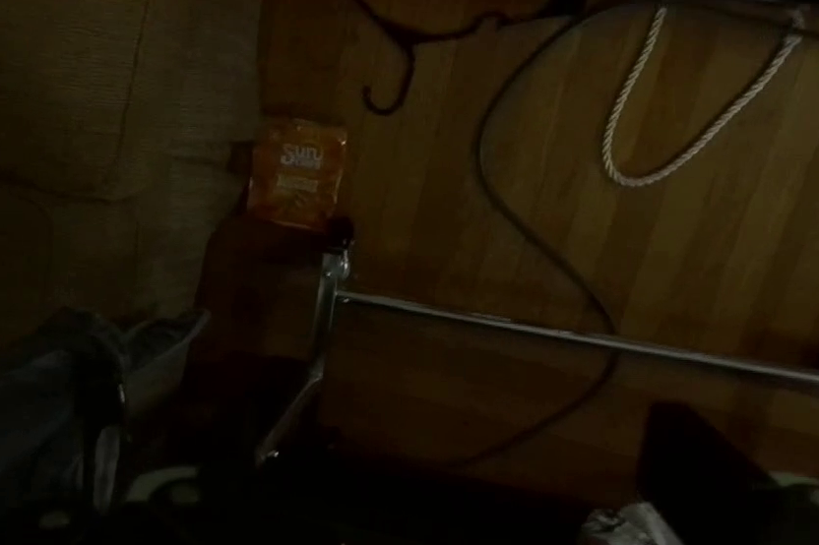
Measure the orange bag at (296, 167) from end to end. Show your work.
Real span: about 14.8 cm
Edge pixels: (286, 226), (306, 120)
Apparent span = sqrt((306 - 286)^2 + (226 - 120)^2) = 108 px
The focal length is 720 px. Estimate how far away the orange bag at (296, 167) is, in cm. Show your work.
Distance from the camera = focal length * real span / apparent span = 720 * 14.8 / 108 = 98.7 cm
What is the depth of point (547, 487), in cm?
107.6
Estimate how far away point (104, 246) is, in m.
0.711
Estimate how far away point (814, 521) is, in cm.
11.0
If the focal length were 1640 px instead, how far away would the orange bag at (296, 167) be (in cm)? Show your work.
Distance from the camera = focal length * real span / apparent span = 1640 * 14.8 / 108 = 224.7 cm
